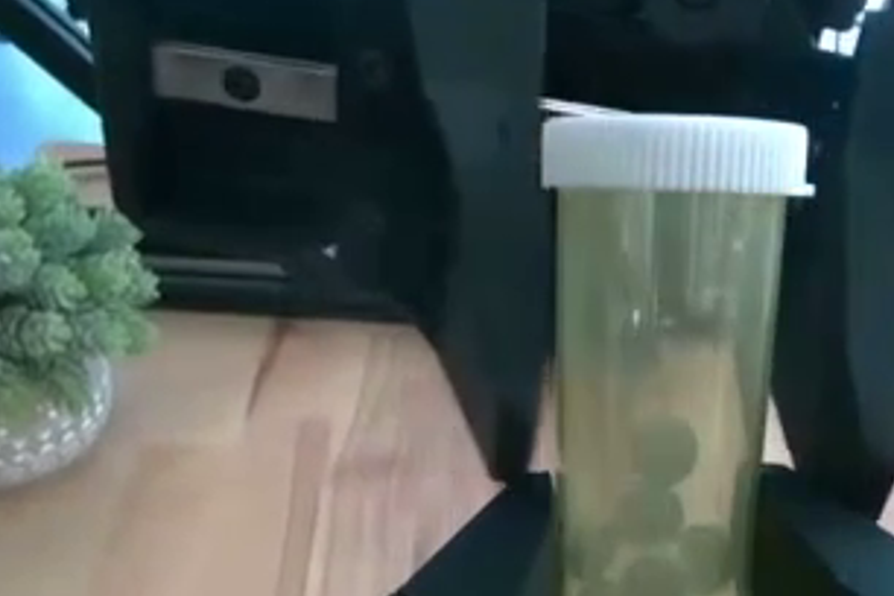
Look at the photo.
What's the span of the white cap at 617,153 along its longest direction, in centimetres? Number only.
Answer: 2.6
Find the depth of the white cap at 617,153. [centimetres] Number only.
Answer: 8.9
